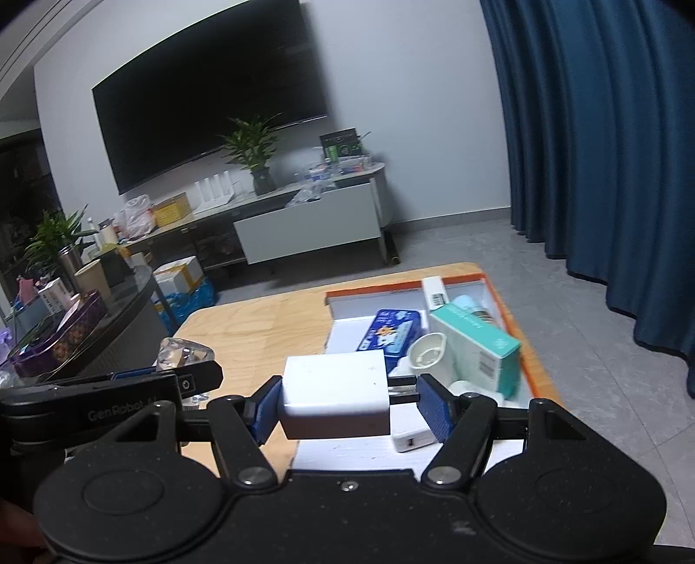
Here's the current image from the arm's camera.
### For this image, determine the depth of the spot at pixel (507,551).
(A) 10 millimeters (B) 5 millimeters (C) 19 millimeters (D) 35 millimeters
(D) 35 millimeters

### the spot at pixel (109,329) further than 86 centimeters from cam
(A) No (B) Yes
(A) No

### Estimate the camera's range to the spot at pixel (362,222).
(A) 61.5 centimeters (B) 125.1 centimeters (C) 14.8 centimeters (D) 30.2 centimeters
(B) 125.1 centimeters

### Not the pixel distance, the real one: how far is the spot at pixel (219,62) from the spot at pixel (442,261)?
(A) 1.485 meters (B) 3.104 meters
(A) 1.485 meters

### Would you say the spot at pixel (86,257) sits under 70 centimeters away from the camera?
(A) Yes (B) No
(B) No

